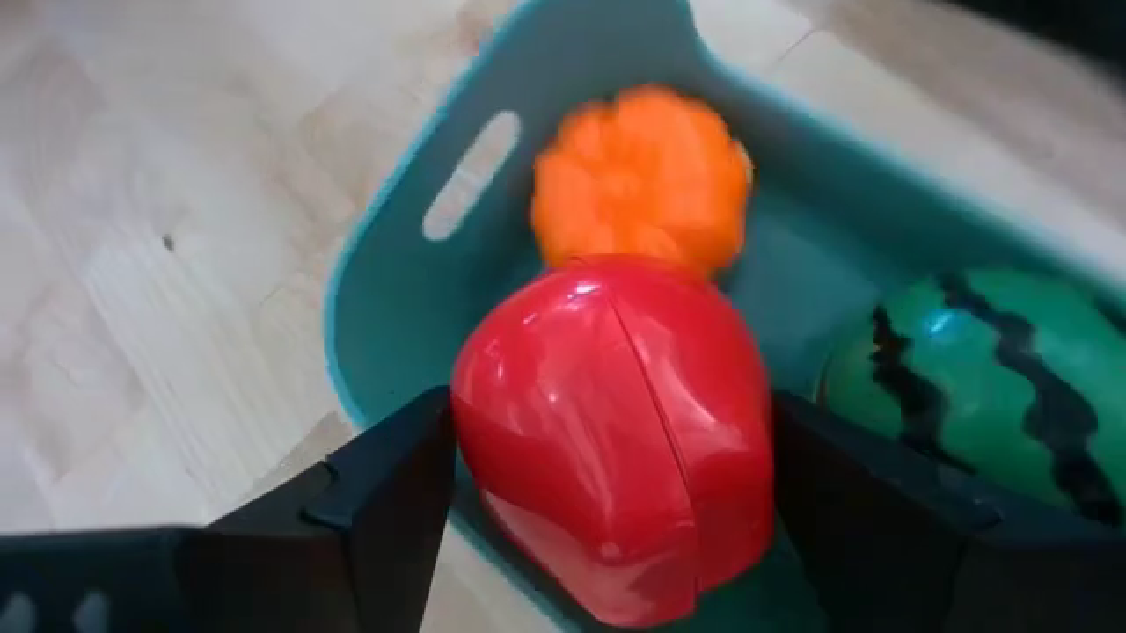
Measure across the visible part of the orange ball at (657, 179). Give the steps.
Real span ≈ 5.2 cm
Edges: (534, 169), (750, 188)
Apparent span = √((750 - 534)² + (188 - 169)²) = 217 px
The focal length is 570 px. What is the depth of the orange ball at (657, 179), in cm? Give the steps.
Depth = focal length × real span / apparent span = 570 × 5.2 / 217 = 13.7 cm
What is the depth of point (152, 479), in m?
0.184
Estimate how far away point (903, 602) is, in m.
0.069
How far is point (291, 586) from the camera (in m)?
0.050
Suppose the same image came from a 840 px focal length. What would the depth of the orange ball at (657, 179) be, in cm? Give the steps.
Depth = focal length × real span / apparent span = 840 × 5.2 / 217 = 20.1 cm
